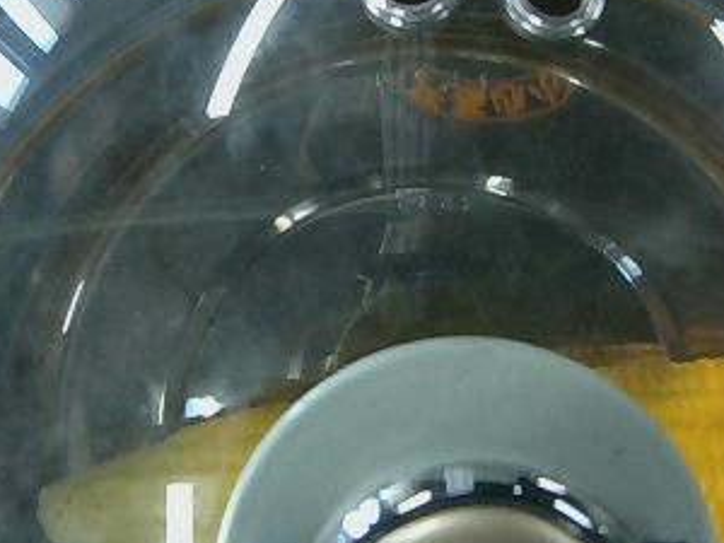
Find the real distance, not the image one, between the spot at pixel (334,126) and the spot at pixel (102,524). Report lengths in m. Just about 0.098 meters.
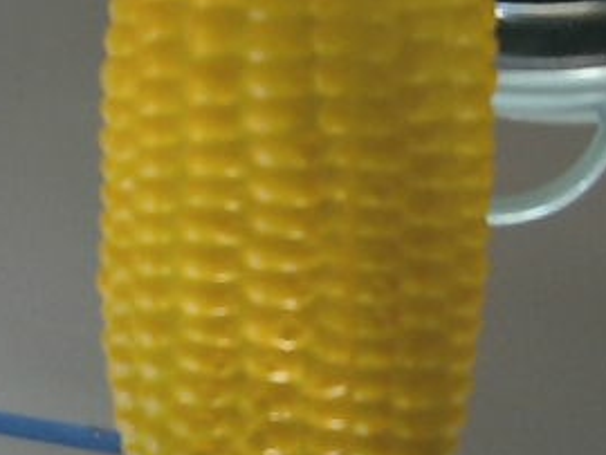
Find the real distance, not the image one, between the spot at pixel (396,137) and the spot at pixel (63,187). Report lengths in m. Just about 0.336 meters.
